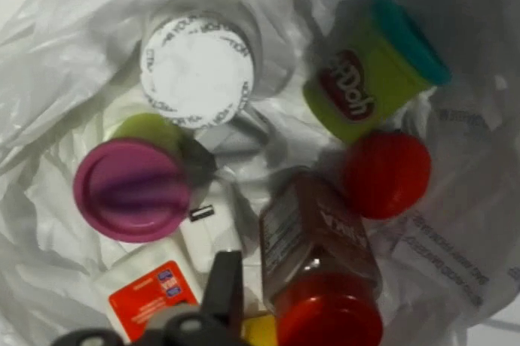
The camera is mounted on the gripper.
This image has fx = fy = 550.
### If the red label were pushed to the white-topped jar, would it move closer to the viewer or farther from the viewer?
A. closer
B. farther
A

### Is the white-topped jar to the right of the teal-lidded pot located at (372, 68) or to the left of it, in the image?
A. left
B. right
A

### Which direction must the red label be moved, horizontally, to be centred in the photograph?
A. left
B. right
B

